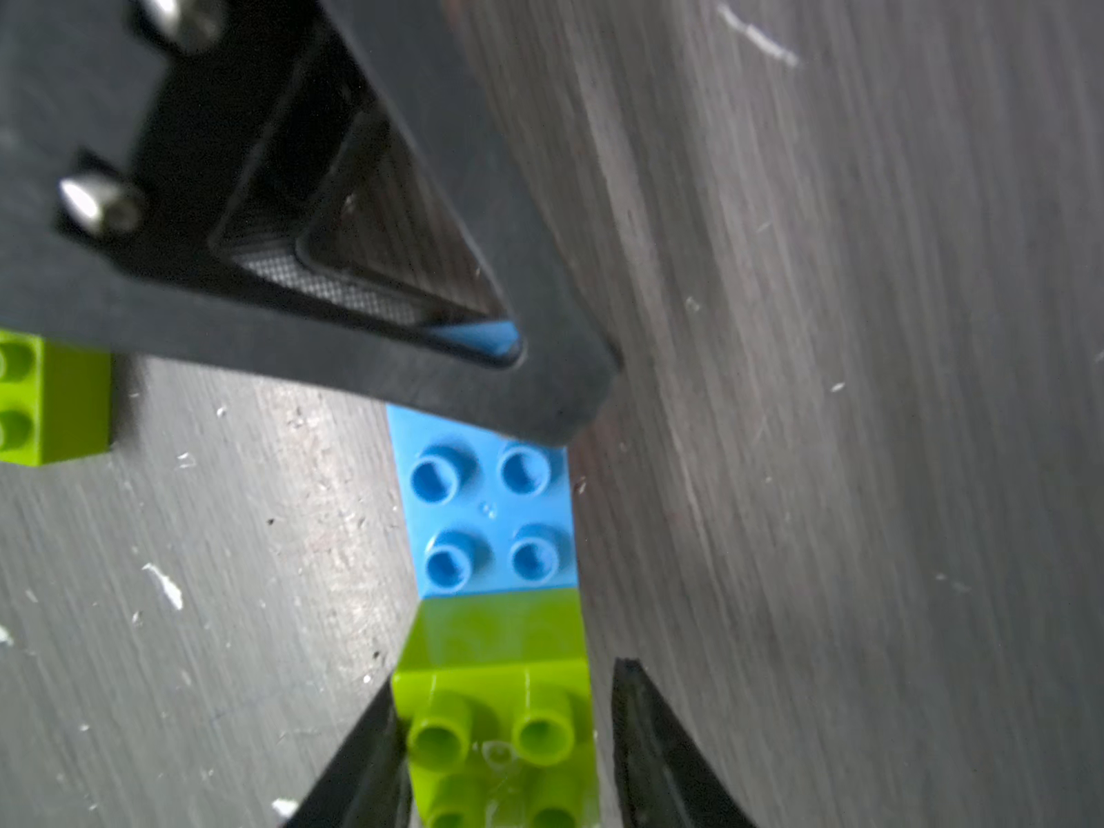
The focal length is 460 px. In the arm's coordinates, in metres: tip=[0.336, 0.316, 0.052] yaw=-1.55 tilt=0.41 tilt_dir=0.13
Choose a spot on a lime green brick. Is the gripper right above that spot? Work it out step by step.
Lime green brick: at (490, 682)
Spot straight below the gripper: (535, 682)
Gap right in the image ~ -0.007 m
Gap up in the image ~ 0.012 m
Image right, in the arm's axes = (cos(yaw), sin(yaw)) = (cos(-1.55), sin(-1.55)) = (0.021, -1.000)
Image up, in the arm's axes = (-sin(yaw), cos(yaw)) = (1.000, 0.021)
Move = gap right * image right + gap up * image up = -0.007 * (0.021, -1.000) + 0.012 * (1.000, 0.021) = (0.012, 0.007) m
New position = tip + move = (0.336, 0.316) + (0.012, 0.007) = (0.348, 0.323) m
Distance to move = sqrt(0.012**2 + 0.007**2) = 0.014 m
Lined up (within 0.02 m)? 0.014 < 0.02, so yes
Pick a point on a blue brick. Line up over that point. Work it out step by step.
Blue brick: at (485, 487)
Spot straight below the gripper: (535, 682)
Gap right in the image ~ -0.009 m
Gap up in the image ~ 0.039 m
Image right, in the arm's axes = (cos(yaw), sin(yaw)) = (cos(-1.55), sin(-1.55)) = (0.021, -1.000)
Image up, in the arm's axes = (-sin(yaw), cos(yaw)) = (1.000, 0.021)
Move = gap right * image right + gap up * image up = -0.009 * (0.021, -1.000) + 0.039 * (1.000, 0.021) = (0.039, 0.010) m
New position = tip + move = (0.336, 0.316) + (0.039, 0.010) = (0.375, 0.326) m
Distance to move = sqrt(0.039**2 + 0.010**2) = 0.040 m
Already lined up (within 0.02 m)? 0.040 >= 0.02, so no
